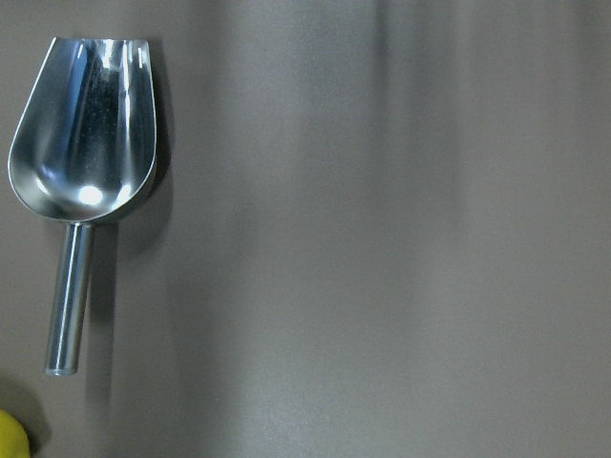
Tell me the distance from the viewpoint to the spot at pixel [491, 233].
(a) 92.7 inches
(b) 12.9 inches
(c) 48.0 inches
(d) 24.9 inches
(b)
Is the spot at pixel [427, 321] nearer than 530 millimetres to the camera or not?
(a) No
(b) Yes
(b)
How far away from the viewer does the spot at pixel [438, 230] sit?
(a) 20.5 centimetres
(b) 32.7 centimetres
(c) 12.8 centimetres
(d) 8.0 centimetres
(b)
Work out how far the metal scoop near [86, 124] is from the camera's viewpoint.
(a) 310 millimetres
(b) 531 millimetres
(a)
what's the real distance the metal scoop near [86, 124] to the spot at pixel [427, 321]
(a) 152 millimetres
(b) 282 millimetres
(b)
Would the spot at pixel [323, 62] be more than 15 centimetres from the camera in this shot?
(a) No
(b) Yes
(b)
